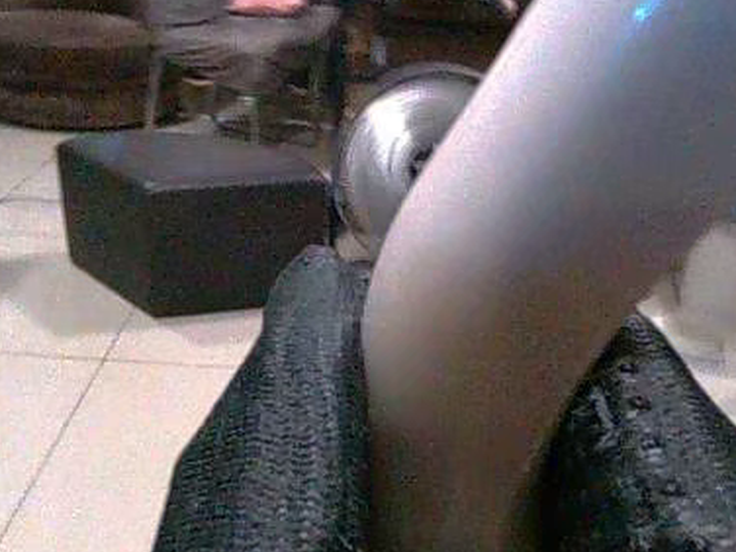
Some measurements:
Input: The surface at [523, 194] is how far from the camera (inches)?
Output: About 2.4 inches.
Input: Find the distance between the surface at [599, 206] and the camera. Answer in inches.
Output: About 2.4 inches.
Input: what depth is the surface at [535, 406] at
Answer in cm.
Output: About 6.7 centimetres.
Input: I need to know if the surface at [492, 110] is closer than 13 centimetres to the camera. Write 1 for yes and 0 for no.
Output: 1
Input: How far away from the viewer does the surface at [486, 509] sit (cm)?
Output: About 7.4 centimetres.
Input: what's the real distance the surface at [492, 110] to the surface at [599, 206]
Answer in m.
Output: About 0.012 metres.
